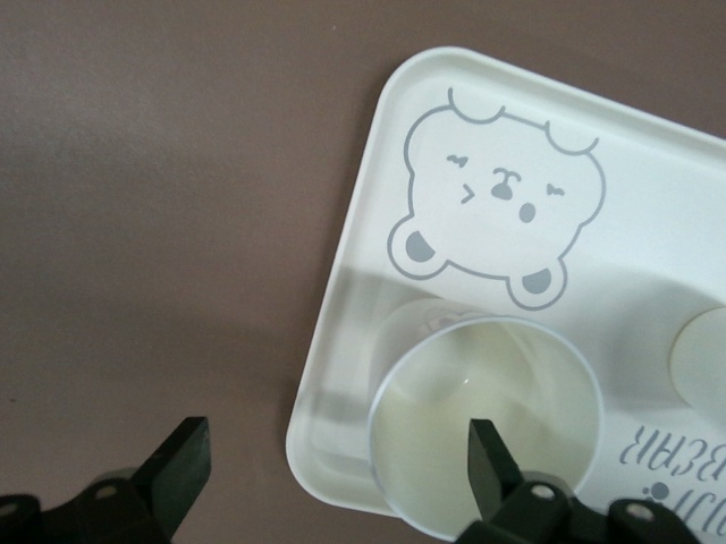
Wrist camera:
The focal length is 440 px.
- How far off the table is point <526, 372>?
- Roughly 2.0 cm
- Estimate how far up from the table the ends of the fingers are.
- Roughly 5.7 cm
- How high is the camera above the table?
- Roughly 21.2 cm
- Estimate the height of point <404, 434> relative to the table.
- Roughly 2.1 cm
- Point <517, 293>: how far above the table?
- Roughly 0.0 cm
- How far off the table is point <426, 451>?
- Roughly 2.7 cm
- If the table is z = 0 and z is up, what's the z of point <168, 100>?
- Roughly 0.0 cm
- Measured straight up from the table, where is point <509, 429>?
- Roughly 2.4 cm
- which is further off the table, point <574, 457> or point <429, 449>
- Point <574, 457>
